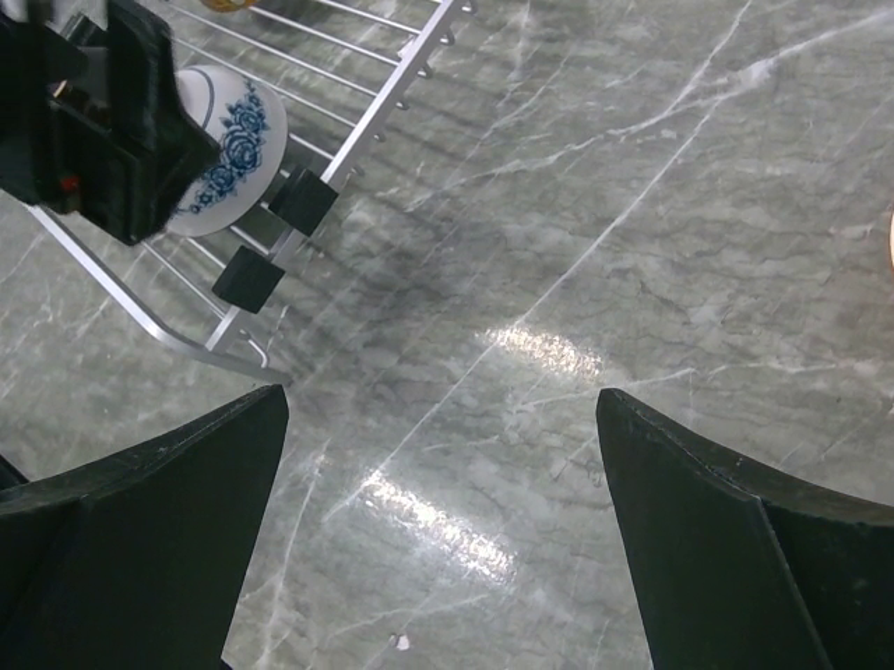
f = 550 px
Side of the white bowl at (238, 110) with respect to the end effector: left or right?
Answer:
left
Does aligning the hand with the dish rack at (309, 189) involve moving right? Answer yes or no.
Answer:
No
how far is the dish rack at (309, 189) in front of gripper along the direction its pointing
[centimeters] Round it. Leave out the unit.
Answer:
17
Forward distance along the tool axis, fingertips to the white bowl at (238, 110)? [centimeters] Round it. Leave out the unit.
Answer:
23
